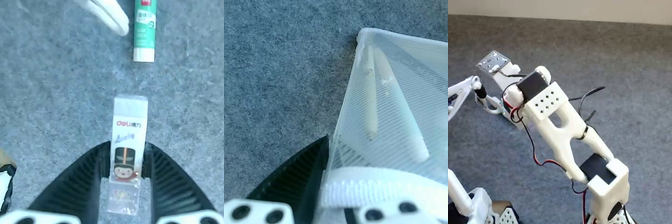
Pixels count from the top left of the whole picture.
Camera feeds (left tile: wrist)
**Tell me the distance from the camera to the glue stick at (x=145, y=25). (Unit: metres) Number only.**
0.21

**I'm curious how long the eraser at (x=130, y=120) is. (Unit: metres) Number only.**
0.07

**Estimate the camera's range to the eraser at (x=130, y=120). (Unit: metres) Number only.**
0.12

